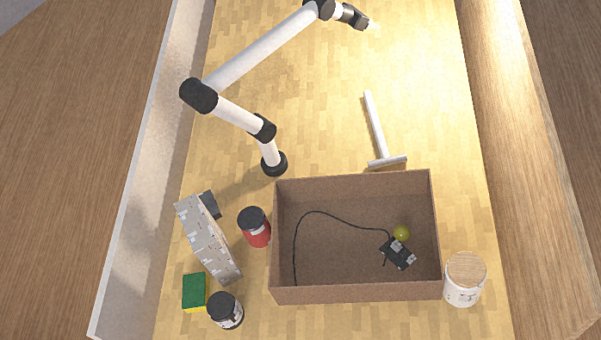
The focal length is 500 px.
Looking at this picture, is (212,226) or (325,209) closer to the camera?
(212,226)

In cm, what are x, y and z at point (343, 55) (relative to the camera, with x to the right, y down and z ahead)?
(14.6, -38.3, 169.5)

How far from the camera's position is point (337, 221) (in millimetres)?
1356

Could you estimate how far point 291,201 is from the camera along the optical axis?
1414 millimetres

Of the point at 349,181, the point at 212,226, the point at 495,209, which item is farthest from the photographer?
the point at 495,209

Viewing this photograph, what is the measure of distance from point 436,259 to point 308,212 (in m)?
0.371

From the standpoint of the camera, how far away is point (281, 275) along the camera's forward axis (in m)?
1.297

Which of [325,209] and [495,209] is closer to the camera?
[325,209]

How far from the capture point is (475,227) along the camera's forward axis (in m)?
1.281

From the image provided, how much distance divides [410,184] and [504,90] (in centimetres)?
41.9

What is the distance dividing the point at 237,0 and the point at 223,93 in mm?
470

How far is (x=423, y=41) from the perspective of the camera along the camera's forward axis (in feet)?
5.470

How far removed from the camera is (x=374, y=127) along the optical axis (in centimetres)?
148.0

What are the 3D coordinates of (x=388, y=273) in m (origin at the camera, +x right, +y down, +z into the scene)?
(0.221, 0.259, 1.252)

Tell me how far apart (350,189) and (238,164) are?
1.208 ft

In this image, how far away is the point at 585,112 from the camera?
2.248m

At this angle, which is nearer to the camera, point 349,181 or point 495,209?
point 349,181

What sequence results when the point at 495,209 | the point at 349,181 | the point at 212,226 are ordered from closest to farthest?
1. the point at 212,226
2. the point at 349,181
3. the point at 495,209

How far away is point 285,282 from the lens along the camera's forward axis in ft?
4.220

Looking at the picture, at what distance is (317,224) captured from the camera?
1.363 metres

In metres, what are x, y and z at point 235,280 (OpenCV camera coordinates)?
(-0.169, 0.287, 1.309)

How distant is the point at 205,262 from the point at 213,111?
1.148ft

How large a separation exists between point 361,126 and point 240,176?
390 mm
